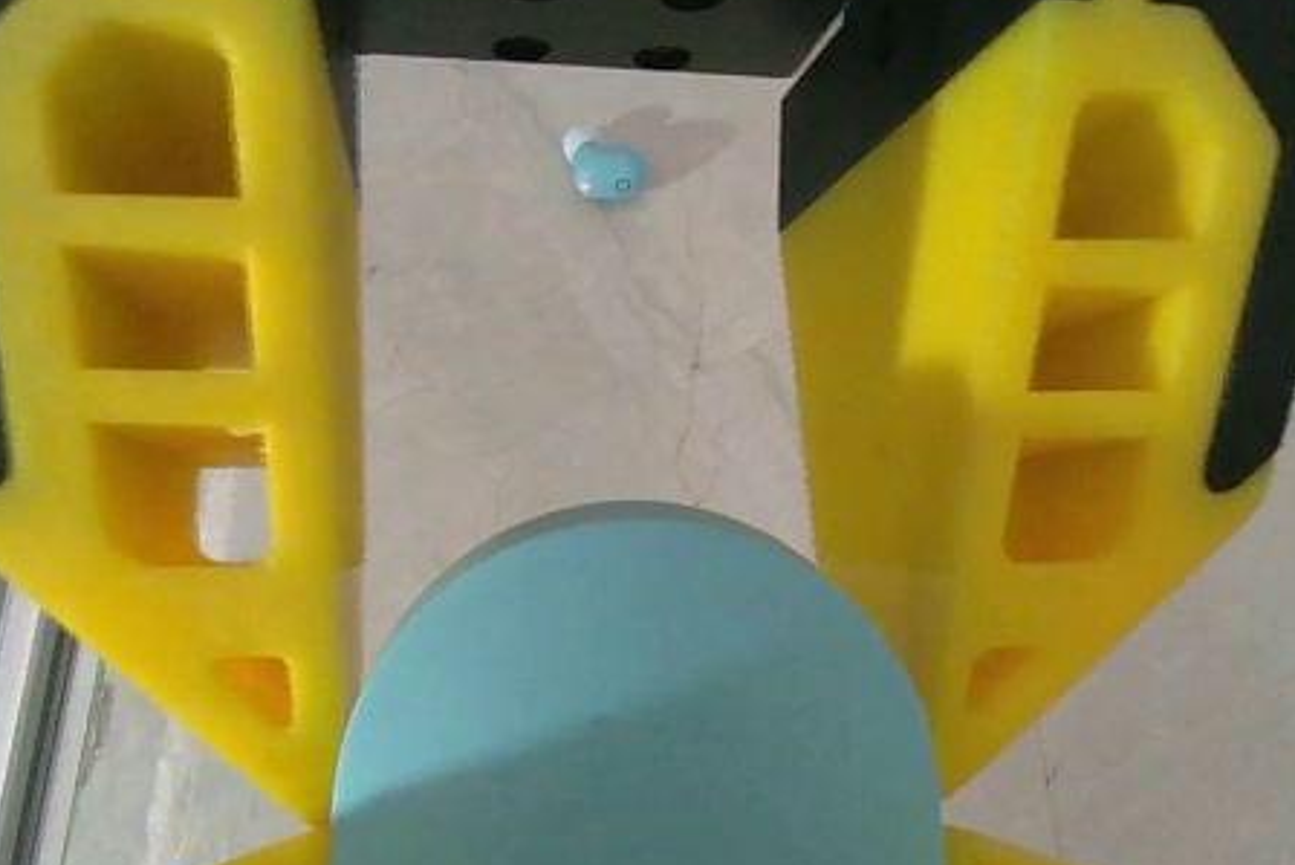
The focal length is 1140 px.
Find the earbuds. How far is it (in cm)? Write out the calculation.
Pixel: (608, 169)
Endpoints: (568, 164), (646, 164)
Size in pixels = 646 - 568 = 78 px
Physical size ≈ 2.3 cm
Distance from the camera = focal length × physical size / size in pixels = 1140 × 2.3 / 78 = 33.6 cm
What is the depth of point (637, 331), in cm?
32.9
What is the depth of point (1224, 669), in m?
0.31
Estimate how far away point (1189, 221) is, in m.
0.08
